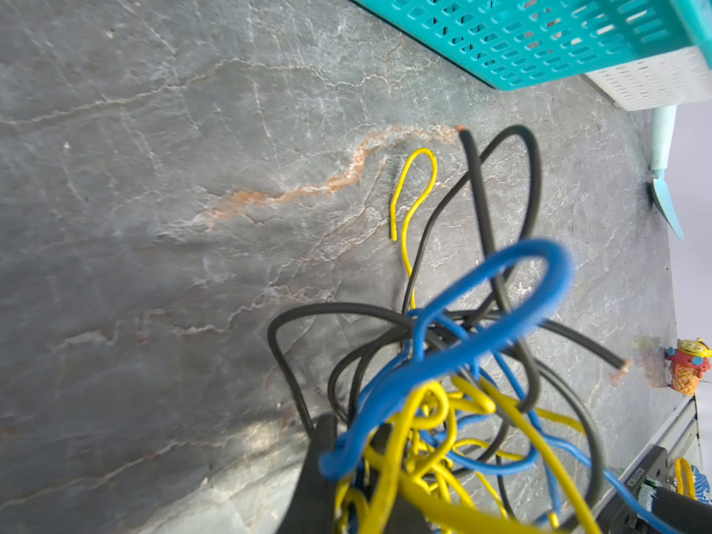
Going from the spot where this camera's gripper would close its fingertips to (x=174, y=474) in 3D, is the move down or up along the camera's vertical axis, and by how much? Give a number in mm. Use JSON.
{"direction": "down", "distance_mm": 18}

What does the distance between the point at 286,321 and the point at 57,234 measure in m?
0.079

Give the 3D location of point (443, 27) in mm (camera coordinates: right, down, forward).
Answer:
(47, -121, 162)

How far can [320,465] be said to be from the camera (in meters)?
0.073

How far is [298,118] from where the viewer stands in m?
0.136

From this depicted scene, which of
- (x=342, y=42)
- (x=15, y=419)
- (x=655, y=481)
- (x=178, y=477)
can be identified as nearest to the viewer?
(x=15, y=419)

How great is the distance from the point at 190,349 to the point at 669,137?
24.56 inches

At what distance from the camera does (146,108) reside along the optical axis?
4.05 inches

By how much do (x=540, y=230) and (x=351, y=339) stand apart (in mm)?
199

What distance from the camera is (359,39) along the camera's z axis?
0.519 feet

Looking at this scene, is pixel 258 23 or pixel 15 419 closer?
pixel 15 419

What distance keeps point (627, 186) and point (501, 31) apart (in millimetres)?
351

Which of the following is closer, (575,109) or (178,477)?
(178,477)

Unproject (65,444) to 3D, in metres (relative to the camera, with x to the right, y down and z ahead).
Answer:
(-0.088, 0.050, 0.088)

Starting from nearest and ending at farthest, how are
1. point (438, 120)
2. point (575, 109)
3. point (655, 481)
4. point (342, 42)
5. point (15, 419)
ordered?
1. point (15, 419)
2. point (342, 42)
3. point (438, 120)
4. point (575, 109)
5. point (655, 481)

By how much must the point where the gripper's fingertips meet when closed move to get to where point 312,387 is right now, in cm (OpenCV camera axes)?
(-1.6, 0.0, 3.9)

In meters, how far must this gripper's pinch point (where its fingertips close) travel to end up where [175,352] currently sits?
0.065

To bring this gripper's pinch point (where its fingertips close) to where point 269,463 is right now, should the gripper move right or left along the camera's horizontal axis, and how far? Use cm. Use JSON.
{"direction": "left", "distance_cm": 3.1}

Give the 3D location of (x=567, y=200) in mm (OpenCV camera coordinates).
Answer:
(198, -58, 288)

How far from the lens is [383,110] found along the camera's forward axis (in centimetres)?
16.5

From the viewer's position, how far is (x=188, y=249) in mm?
109

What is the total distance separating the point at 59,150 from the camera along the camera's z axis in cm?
9.0

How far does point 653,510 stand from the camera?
1.011 feet

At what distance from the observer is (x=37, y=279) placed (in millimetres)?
86

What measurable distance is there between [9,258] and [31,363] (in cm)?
2.9

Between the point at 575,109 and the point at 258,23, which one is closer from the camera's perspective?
the point at 258,23

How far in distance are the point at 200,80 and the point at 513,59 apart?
176mm
